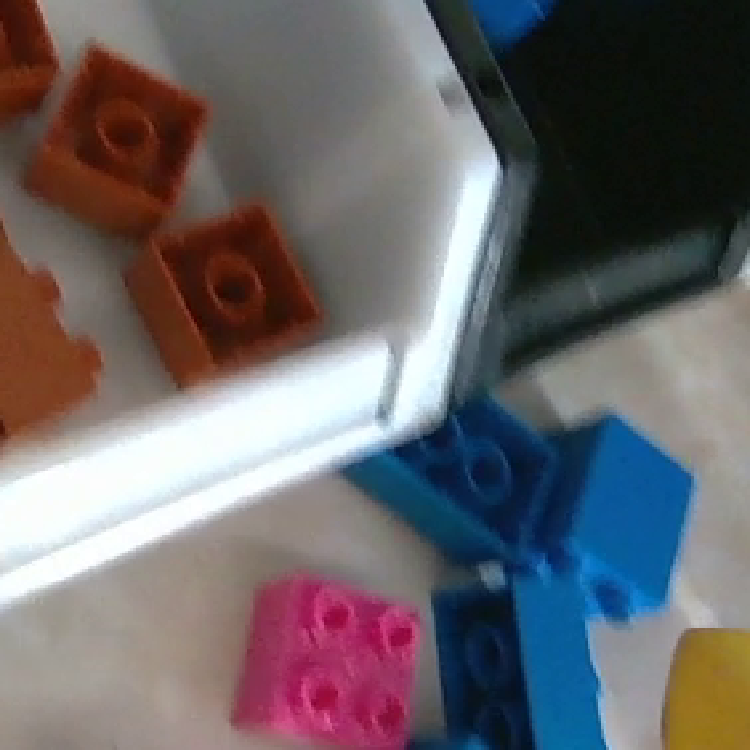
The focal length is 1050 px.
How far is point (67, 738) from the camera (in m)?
0.20
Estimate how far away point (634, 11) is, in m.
0.29
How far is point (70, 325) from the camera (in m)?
0.23
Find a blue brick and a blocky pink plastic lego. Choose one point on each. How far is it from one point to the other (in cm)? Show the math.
Blue brick: pixel (519, 684), depth ≈ 22.9 cm
Blocky pink plastic lego: pixel (331, 658), depth ≈ 21.4 cm
Difference across the image ≈ 4.4 cm
Depth difference = 22.9 − 21.4 = 1.5 cm
Total distance = √(difference across the image² + depth difference²) = √(4.4² + 1.5²) = 4.6 cm
